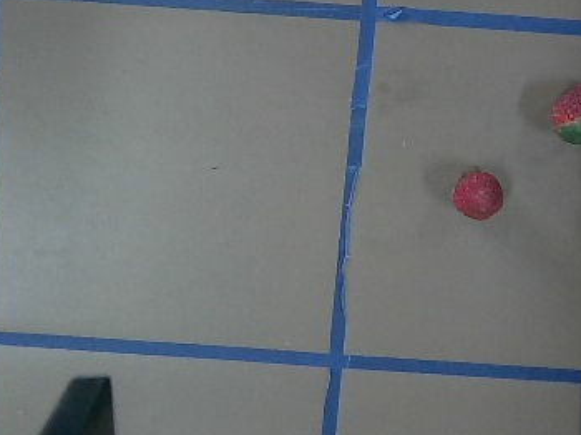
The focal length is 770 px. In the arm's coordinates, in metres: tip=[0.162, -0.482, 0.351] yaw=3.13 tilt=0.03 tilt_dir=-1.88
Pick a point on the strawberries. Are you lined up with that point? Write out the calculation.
Strawberries: pixel (576, 112)
Spot straight below the gripper: (303, 162)
Error right in the image ≈ 0.170 m
Error up in the image ≈ 0.030 m
Image right, in the arm's axes = (cos(yaw), sin(yaw)) = (cos(3.13), sin(3.13)) = (-1.000, 0.012)
Image up, in the arm's axes = (-sin(yaw), cos(yaw)) = (-0.012, -1.000)
Move = error right * image right + error up * image up = 0.170 * (-1.000, 0.012) + 0.030 * (-0.012, -1.000) = (-0.170, -0.028) m
Goal = tip + move = (0.162, -0.482) + (-0.170, -0.028) = (-0.008, -0.510) m
Length of the move = sqrt((-0.170)^2 + (-0.028)^2) = 0.172 m
Lined up (within 0.02 m)? 0.172 >= 0.02, so no
